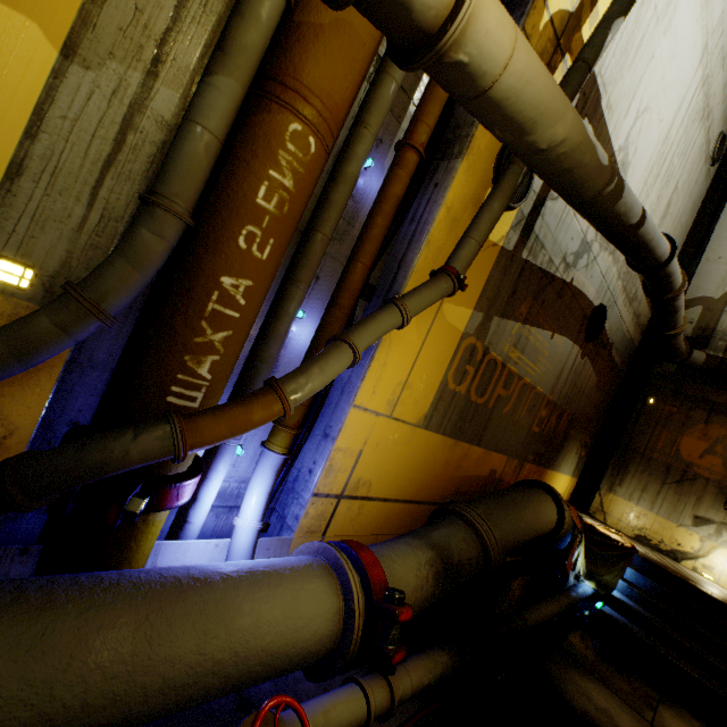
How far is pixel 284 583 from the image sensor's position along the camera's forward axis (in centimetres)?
258

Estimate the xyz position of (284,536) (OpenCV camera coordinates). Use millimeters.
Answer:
(-866, 1900, 3986)

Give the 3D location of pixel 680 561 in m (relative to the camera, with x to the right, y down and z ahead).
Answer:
(7.54, 4.71, 8.63)

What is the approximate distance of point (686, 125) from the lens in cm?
791

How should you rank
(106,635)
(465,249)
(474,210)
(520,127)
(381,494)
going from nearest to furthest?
(106,635) → (520,127) → (465,249) → (474,210) → (381,494)

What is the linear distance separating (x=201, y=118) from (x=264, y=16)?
739mm

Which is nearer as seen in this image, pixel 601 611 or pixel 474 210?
pixel 474 210

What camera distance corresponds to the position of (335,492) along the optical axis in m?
4.15

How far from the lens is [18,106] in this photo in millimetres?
1854

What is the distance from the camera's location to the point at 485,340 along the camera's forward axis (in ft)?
17.2

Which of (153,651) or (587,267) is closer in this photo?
(153,651)

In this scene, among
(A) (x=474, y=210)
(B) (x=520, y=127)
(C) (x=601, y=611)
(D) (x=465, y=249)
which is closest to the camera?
(B) (x=520, y=127)

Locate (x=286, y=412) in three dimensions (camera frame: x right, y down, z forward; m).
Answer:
(-0.55, 0.35, 2.60)

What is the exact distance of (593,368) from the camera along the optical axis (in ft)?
28.0

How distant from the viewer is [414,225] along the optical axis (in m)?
4.11

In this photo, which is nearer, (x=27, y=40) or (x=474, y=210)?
(x=27, y=40)

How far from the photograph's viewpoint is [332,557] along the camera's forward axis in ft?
9.92

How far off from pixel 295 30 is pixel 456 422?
4633 mm

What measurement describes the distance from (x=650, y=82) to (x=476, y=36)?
21.9 feet

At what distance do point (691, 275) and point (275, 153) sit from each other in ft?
40.3

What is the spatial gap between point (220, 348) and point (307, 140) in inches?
62.7

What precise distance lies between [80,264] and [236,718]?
302 cm

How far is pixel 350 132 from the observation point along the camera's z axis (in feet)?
10.5
